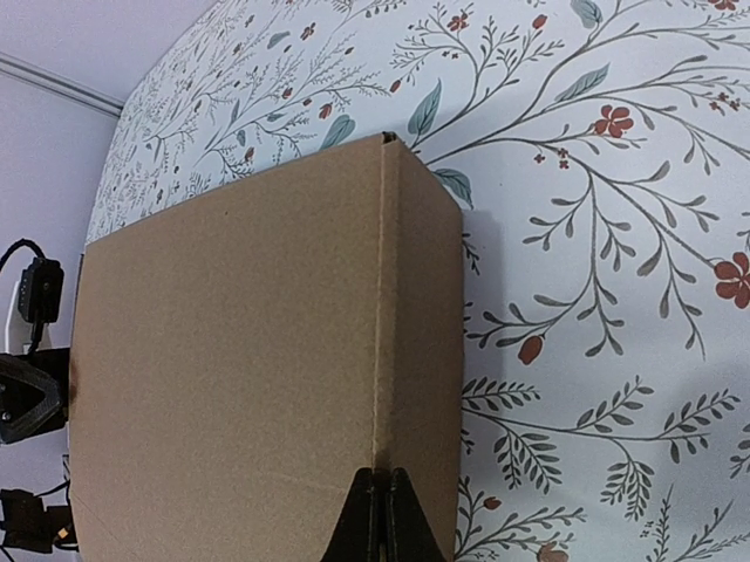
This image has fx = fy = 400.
From fingertips to the box at x=270, y=334, what's the distance?
a. 39 centimetres
b. 21 centimetres
c. 6 centimetres
d. 11 centimetres
Answer:
c. 6 centimetres
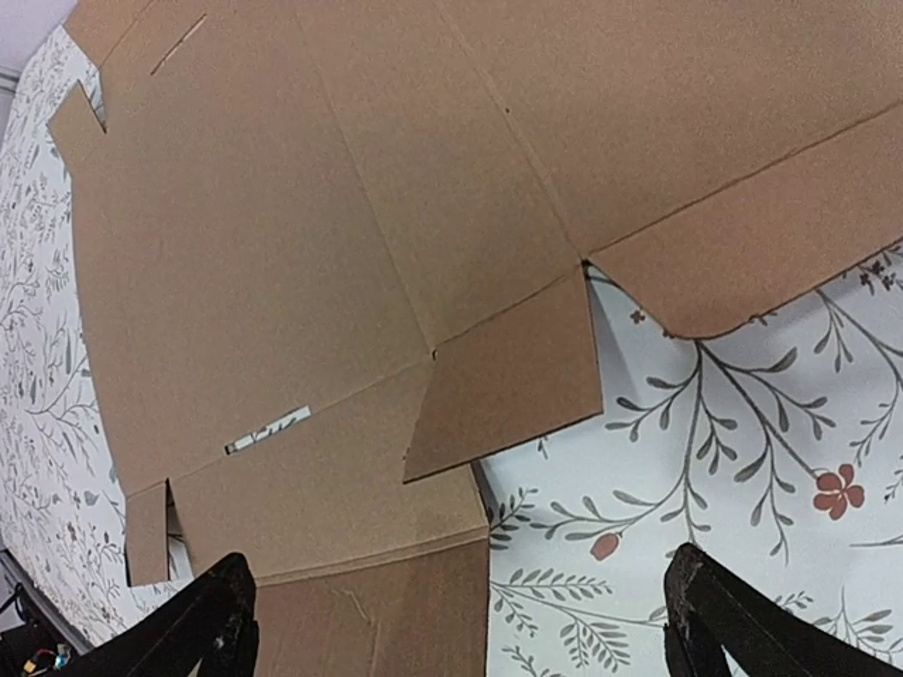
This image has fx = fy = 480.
From fingertips to the box at x=346, y=205, what's the distance?
a. 29 centimetres
b. 20 centimetres
c. 14 centimetres
d. 10 centimetres
Answer:
c. 14 centimetres
